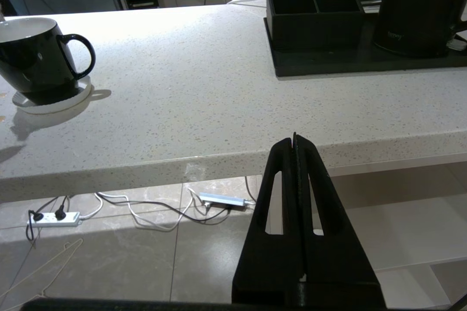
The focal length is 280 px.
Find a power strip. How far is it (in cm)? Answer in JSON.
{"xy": [71, 221], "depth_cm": 129.1}
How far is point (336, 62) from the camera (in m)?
0.425
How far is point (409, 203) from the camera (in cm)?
70.4
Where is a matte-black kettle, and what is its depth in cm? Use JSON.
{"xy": [419, 24], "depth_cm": 44.0}
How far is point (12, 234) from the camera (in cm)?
126.8
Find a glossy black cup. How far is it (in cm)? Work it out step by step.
Pixel: (32, 62)
Opposite edges: (16, 89), (56, 23)
Apparent span = √((56 - 16)² + (89 - 23)²) = 77 px
Real span ≈ 10.1 cm
Distance from the camera = focal length × real span / apparent span = 280 × 10.1 / 77 = 36.7 cm
